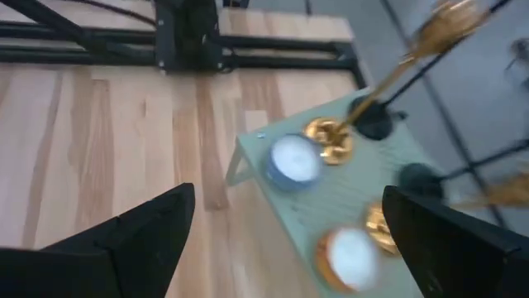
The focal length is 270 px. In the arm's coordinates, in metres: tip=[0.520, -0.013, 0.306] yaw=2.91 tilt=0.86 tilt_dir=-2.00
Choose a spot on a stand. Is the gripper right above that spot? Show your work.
Stand: pixel (346, 199)
Going straight down, the gripper lands at: (223, 263)
Gap right in the image: about 0.126 m
Gap up in the image: about 0.059 m
Image right, in the arm's axes = (cos(yaw), sin(yaw)) = (cos(2.91), sin(2.91)) = (-0.973, 0.230)
Image up, in the arm's axes = (-sin(yaw), cos(yaw)) = (-0.230, -0.973)
Move = gap right * image right + gap up * image up = 0.126 * (-0.973, 0.230) + 0.059 * (-0.230, -0.973) = (-0.136, -0.028) m
Target = tip + move = (0.520, -0.013) + (-0.136, -0.028) = (0.384, -0.041) m
Length of the move = sqrt((-0.136)^2 + (-0.028)^2) = 0.139 m
Lined up (within 0.02 m)? 0.139 >= 0.02, so no
